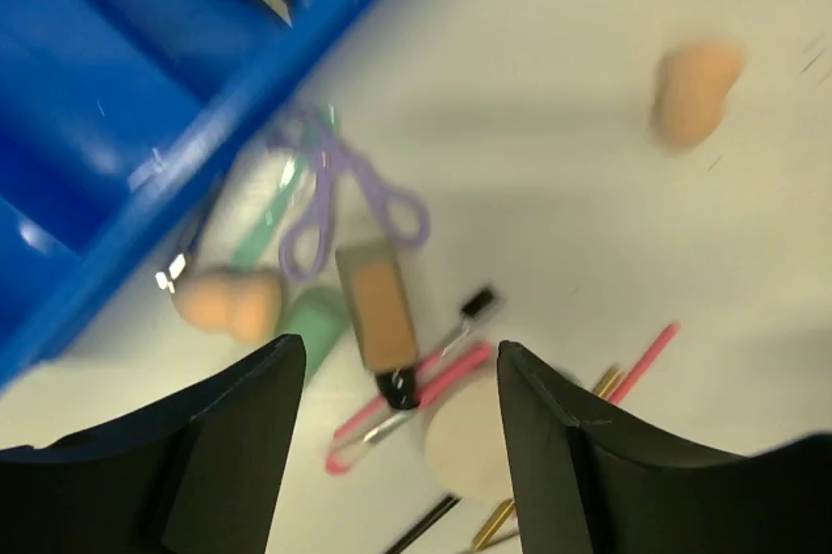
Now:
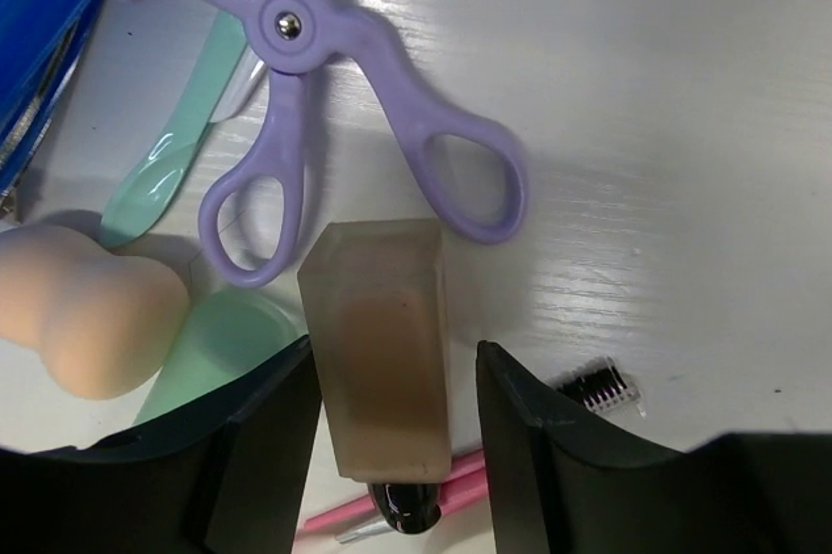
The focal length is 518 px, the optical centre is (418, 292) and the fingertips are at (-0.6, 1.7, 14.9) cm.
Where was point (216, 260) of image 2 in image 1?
[288, 272]
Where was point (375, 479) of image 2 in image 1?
[382, 369]
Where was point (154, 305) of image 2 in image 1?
[271, 293]
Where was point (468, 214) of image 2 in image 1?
[404, 232]
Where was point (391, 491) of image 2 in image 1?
[393, 375]
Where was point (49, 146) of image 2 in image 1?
[202, 236]
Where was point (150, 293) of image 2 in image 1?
[272, 288]
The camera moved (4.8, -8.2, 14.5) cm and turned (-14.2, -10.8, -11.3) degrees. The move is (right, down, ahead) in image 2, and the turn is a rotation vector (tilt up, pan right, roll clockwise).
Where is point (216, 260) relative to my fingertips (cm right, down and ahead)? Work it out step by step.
Same point in image 1: (288, 272)
Lens distortion: small
With the camera's turn undone = (288, 272) rotated by (14.2, 10.8, 11.3) degrees = (404, 126)
Disparity in x = 404 - 216 = 188 px
Pixels from centre = 404 - 418 = -14 px
Depth = (focal length * move right - pixels from centre * move ahead) / disparity = (518 * 4.8 - (-14) * 14.5) / 188 = (2486.4 - (-203)) / 188 = 2689.4 / 188 = 14.3 cm
Right of the camera = (x - centre x) * depth / focal length = (216 - 418) * 14.3 / 518 = -5.6 cm
Down from the camera = (y - centre y) * depth / focal length = (260 - 292) * 14.3 / 518 = -0.9 cm
Offset = (right, down, depth) - fingertips = (-5.6, -0.9, 14.3) - (-0.6, 1.7, 14.9) = (-5.0, -2.6, -0.6) cm
Between the fingers? no
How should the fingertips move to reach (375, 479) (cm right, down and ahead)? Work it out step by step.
Same point in image 1: (382, 369)
Lens distortion: small
With the camera's turn undone = (382, 369) rotated by (14.2, 10.8, 11.3) degrees = (478, 242)
Disparity in y = 242 - 479 = -237 px
Pixels from centre = 242 - 292 = -50 px
Depth = (focal length * move down - pixels from centre * move ahead) / disparity = (518 * (-8.2) - (-50) * 14.5) / (-237) = (-4247.6 - (-725)) / (-237) = -3522.6 / (-237) = 14.9 cm
Right of the camera = (x - centre x) * depth / focal length = (375 - 418) * 14.9 / 518 = -1.2 cm
Down from the camera = (y - centre y) * depth / focal length = (479 - 292) * 14.9 / 518 = 5.4 cm
Offset = (right, down, depth) - fingertips = (-1.2, 5.4, 14.9) - (-0.6, 1.7, 14.9) = (-0.6, 3.7, 0.0) cm
Between the fingers? no
